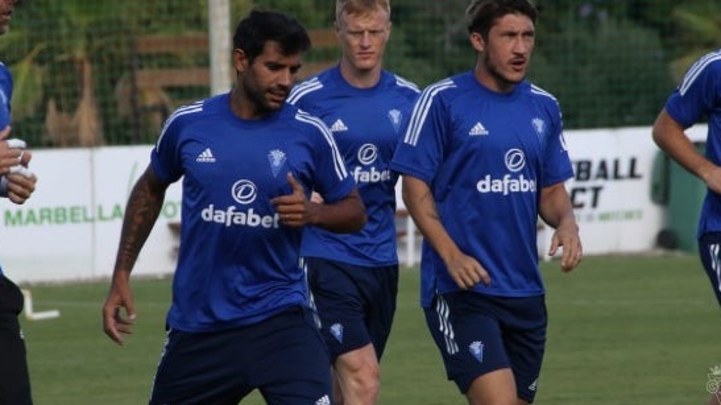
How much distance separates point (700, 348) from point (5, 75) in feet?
41.2

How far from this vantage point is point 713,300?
33.1 metres

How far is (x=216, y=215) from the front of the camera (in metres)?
14.4

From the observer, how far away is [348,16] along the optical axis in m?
19.2

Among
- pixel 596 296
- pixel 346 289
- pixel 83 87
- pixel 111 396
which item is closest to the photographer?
pixel 346 289

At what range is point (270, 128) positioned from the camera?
47.7 ft

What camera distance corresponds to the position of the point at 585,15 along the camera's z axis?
56297 mm

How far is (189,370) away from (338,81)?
4.96 metres

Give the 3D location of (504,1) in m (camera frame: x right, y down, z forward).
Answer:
(0.65, -0.91, 16.46)

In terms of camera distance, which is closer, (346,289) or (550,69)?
(346,289)

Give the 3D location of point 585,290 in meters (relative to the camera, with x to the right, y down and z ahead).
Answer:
(2.16, 0.85, 34.92)

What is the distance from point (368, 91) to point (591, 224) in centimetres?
2252

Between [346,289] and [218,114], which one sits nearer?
[218,114]

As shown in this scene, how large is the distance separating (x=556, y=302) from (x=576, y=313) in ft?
4.93

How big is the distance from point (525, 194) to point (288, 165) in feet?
6.81

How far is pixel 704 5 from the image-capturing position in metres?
54.8

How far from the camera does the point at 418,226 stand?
15.9 meters

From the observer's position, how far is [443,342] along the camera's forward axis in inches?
640

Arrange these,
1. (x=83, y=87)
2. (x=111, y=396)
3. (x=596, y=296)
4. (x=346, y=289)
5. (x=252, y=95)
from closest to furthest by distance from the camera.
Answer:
(x=252, y=95)
(x=346, y=289)
(x=111, y=396)
(x=596, y=296)
(x=83, y=87)

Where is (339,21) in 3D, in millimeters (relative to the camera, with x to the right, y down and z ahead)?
(-113, -968, 19499)

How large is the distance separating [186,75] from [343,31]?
24860 millimetres

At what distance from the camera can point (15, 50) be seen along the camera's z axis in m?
44.3

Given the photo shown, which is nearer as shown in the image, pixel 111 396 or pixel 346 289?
pixel 346 289
